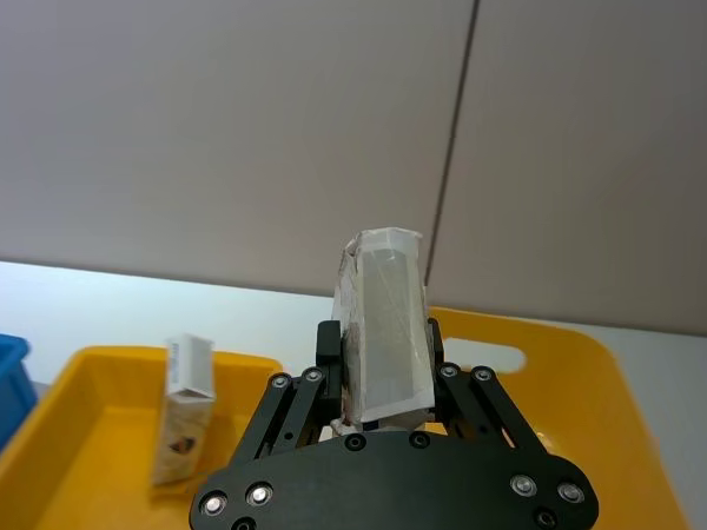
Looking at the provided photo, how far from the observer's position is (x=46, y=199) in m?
0.548

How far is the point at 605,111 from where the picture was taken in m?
0.427

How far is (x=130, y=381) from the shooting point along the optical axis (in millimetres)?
409

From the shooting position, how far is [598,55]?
1.314ft

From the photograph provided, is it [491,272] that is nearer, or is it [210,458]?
[210,458]

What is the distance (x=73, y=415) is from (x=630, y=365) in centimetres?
57.7

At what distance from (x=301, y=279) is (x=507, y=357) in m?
0.264

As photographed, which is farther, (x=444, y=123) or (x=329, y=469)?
(x=444, y=123)

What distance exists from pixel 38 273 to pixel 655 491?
0.668 m

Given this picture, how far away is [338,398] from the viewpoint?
5.92 inches

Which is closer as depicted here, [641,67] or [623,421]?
[623,421]

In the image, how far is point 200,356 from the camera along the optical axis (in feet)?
1.162

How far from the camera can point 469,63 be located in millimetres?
418

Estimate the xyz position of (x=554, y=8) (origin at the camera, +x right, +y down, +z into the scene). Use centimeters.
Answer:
(16.9, -21.5, 38.4)

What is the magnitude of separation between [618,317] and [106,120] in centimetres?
63.7

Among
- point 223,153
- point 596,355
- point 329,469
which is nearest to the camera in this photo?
point 329,469

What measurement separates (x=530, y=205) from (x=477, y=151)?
0.288 feet

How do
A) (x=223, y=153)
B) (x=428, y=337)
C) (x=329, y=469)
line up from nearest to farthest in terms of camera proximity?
(x=329, y=469) < (x=428, y=337) < (x=223, y=153)

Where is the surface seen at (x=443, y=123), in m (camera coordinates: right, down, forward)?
(0.088, -0.140, 0.454)

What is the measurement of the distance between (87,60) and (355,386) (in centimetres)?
45.9

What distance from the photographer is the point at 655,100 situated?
415 millimetres

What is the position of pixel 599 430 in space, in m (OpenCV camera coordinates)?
(0.202, 0.136, 0.374)

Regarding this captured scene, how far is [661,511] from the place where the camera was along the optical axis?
283mm
